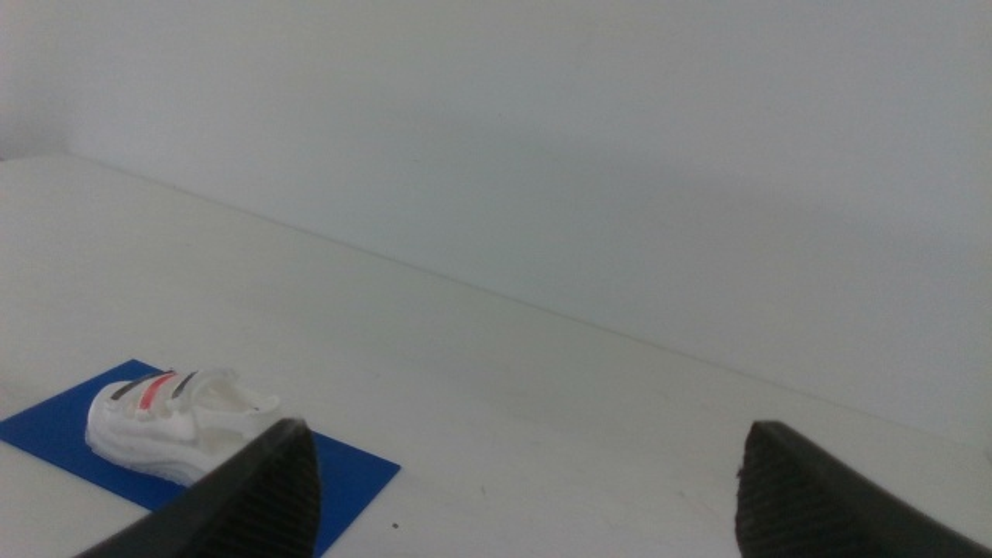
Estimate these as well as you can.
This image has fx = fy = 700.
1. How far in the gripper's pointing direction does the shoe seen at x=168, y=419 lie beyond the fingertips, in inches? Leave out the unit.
8.1
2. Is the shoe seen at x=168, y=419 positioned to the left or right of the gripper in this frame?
left
